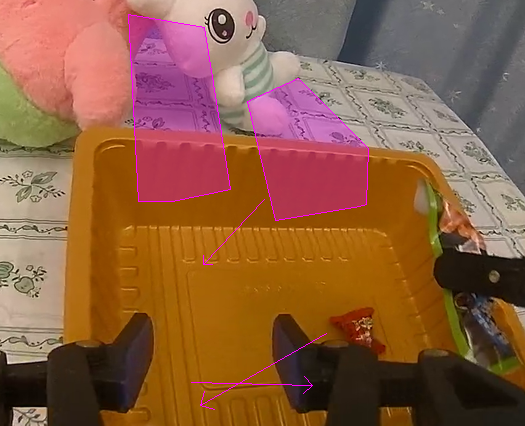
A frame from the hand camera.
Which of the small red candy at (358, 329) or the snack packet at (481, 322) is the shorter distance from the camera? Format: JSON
{"estimate": "snack packet"}
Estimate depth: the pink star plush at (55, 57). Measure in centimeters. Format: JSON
{"estimate_cm": 29}
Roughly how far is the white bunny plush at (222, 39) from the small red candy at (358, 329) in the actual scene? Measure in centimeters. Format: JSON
{"estimate_cm": 25}
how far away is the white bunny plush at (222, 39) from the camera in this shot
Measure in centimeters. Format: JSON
{"estimate_cm": 36}
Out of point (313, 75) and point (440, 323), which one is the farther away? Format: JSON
{"estimate": "point (313, 75)"}
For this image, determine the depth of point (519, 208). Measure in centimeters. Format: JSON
{"estimate_cm": 49}
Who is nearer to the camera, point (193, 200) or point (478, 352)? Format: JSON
{"estimate": "point (478, 352)"}
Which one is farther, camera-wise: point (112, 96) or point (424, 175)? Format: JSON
{"estimate": "point (424, 175)"}
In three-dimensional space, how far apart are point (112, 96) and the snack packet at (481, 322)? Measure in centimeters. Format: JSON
{"estimate_cm": 26}
